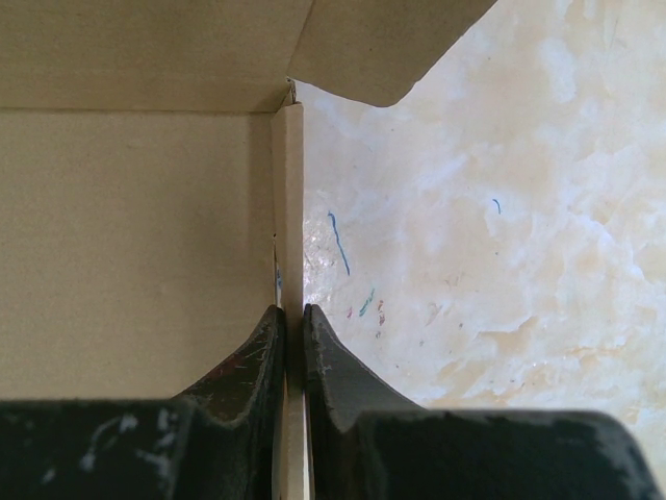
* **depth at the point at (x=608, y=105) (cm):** 18.8
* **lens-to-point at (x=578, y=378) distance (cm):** 20.8
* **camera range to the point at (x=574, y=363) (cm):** 20.6
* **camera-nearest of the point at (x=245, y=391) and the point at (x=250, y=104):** point at (x=245, y=391)
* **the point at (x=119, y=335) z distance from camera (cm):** 14.4
